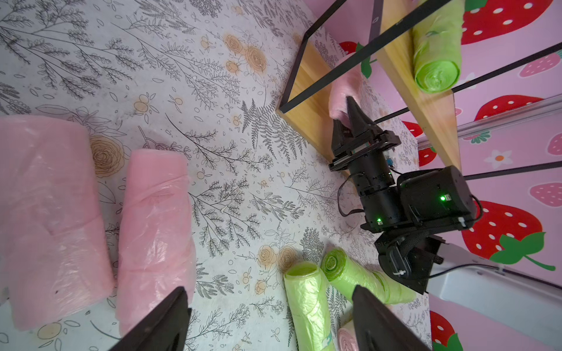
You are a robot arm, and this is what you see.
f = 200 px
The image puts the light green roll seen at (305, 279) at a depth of 26.3 centimeters.
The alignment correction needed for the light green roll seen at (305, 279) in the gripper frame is 4.2 centimeters right and 14.0 centimeters down.
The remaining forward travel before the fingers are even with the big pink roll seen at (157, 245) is 6.2 centimeters.
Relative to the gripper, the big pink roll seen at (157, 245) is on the left.
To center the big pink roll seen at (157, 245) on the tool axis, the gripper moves 9.8 centimeters left and 3.0 centimeters down.
